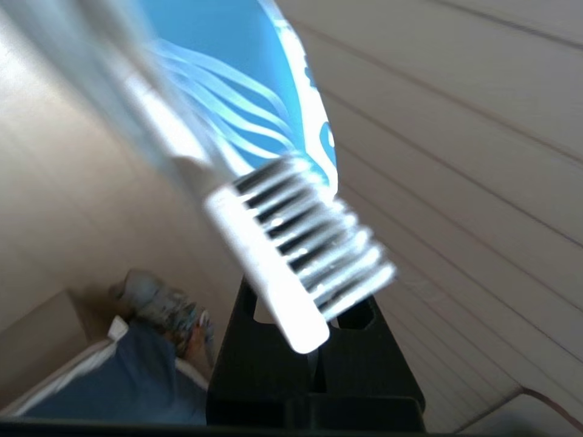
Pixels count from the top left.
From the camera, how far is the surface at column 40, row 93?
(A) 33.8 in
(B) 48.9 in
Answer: A
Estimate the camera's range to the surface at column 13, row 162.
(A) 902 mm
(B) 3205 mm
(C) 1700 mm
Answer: A
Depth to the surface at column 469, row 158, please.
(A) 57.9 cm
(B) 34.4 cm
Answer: A
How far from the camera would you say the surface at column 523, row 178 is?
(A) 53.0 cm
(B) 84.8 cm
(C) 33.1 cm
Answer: A
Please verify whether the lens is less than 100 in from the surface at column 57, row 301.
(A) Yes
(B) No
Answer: A
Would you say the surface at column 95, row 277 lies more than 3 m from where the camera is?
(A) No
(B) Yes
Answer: A
